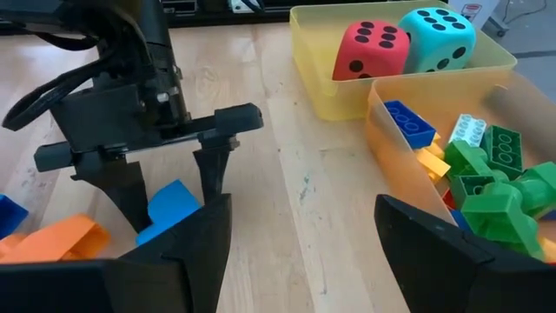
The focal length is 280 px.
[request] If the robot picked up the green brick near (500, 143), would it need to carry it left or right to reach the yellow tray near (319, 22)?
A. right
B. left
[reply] B
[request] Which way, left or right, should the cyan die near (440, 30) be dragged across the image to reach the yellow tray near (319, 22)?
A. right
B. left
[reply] B
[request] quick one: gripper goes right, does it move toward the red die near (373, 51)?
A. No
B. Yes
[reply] B
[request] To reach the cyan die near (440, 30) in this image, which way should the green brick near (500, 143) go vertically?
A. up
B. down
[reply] A
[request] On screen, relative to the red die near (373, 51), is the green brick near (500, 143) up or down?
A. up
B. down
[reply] B
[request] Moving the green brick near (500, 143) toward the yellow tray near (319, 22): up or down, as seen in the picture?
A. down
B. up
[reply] B
